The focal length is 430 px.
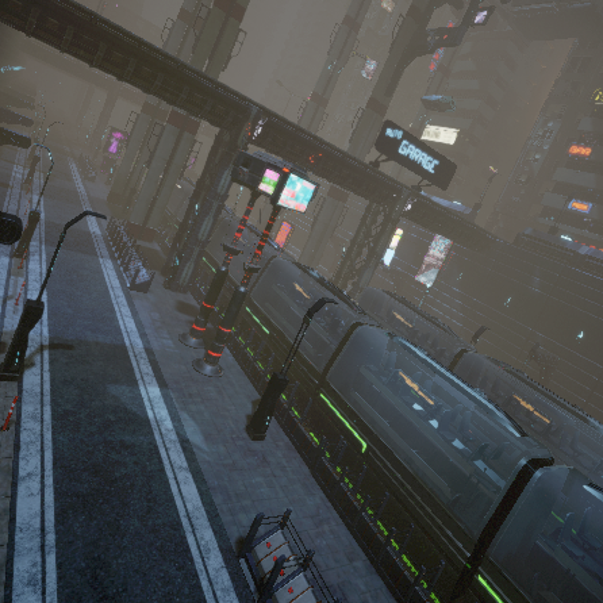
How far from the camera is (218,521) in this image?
1253 centimetres

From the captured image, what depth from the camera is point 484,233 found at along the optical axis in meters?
37.9

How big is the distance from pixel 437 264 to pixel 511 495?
3461 centimetres

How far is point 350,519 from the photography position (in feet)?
46.5

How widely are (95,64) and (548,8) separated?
163ft

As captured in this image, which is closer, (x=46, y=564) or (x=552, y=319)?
(x=46, y=564)

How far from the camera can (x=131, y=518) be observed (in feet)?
38.0

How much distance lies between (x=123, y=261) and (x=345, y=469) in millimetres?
19211

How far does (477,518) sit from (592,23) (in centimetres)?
5156

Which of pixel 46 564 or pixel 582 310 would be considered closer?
pixel 46 564

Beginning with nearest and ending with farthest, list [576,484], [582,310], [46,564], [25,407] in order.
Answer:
[46,564] → [25,407] → [576,484] → [582,310]

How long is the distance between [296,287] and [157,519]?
12.2 metres

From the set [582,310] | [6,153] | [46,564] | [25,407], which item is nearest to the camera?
[46,564]

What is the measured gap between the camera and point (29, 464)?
11.9m

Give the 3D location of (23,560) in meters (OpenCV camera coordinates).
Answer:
(-5.41, 4.99, 9.79)

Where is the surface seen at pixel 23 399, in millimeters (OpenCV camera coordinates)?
(-8025, 2711, 13884)

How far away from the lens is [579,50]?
45.9m

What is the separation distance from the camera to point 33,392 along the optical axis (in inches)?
561

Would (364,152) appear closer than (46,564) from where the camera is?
No

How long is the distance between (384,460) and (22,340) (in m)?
12.0

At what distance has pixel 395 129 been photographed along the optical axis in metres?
25.9

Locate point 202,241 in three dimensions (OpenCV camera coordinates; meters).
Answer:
(-5.84, -3.80, 26.32)

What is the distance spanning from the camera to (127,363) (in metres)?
17.8
